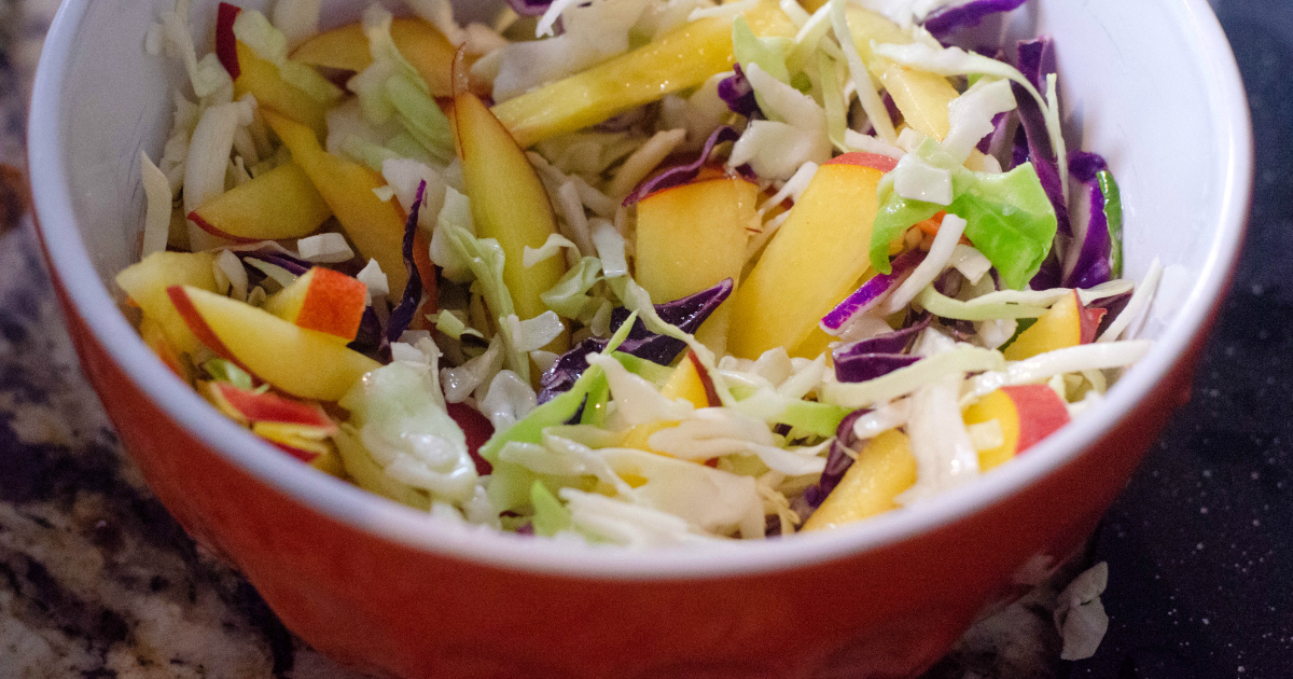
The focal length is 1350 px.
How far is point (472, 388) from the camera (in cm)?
24.3
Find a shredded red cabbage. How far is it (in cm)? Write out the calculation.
Position in the image: (638, 337)
Edges: (539, 384), (733, 286)
Apparent span = √((733 − 539)² + (384 − 286)²) = 217 px
Physical span ≈ 3.9 cm
Distance = focal length × physical span / apparent span = 1350 × 3.9 / 217 = 24.3 cm
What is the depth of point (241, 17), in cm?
25.6
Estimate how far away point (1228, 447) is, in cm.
27.2
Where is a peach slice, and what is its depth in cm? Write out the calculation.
Position in the image: (505, 201)
Edges: (467, 92), (544, 309)
Apparent span = √((544 − 467)² + (309 − 92)²) = 230 px
Physical span ≈ 4.4 cm
Distance = focal length × physical span / apparent span = 1350 × 4.4 / 230 = 25.8 cm
